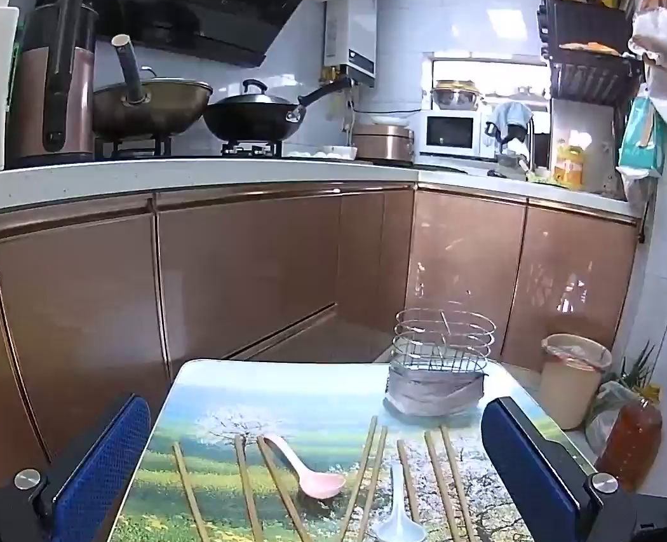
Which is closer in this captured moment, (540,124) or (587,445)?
(587,445)

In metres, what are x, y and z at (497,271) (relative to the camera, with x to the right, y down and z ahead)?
(0.625, 0.000, 1.405)

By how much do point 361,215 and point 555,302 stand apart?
0.82 meters

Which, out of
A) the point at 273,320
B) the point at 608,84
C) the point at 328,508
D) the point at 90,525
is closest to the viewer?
the point at 90,525

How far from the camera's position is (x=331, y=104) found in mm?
1885

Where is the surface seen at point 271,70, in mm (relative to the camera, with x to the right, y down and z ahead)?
(-249, -837, 1469)

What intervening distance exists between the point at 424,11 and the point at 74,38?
6.575ft

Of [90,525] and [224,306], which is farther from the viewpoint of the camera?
[224,306]

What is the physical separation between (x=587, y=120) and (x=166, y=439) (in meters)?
2.03

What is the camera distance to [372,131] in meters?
1.82

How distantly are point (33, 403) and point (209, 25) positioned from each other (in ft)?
3.81

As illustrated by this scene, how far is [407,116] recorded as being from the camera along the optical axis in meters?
1.98

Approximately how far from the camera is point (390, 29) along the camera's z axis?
189.4cm

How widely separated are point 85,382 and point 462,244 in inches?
52.55

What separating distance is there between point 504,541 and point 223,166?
0.68m

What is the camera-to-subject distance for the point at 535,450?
8.0 cm

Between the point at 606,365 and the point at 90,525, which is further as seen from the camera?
the point at 606,365

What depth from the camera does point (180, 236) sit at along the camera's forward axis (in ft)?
1.96

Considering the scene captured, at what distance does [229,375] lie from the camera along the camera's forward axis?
0.61m

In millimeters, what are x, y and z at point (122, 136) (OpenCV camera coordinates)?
(-447, -293, 717)

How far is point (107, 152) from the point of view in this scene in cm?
73.9

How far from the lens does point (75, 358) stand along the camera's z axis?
1.501 ft

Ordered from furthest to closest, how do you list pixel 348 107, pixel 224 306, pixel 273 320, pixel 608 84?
pixel 348 107 → pixel 608 84 → pixel 273 320 → pixel 224 306
